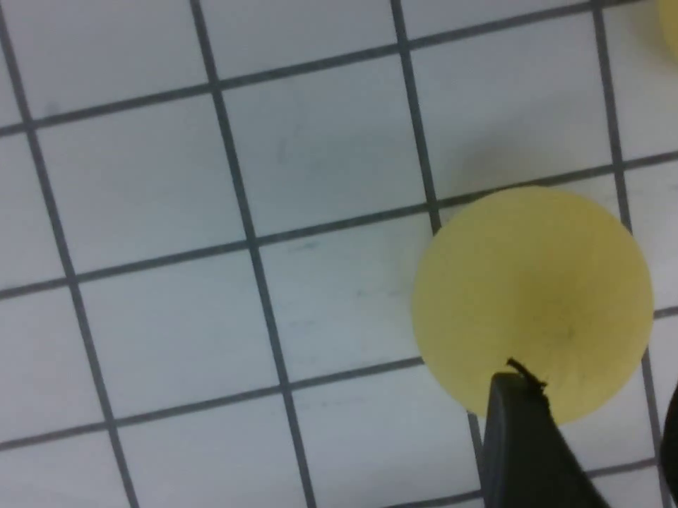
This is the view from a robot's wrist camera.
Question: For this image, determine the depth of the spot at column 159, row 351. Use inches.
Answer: 6.8

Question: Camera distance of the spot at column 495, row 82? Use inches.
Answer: 6.4

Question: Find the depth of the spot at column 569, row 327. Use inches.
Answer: 5.3

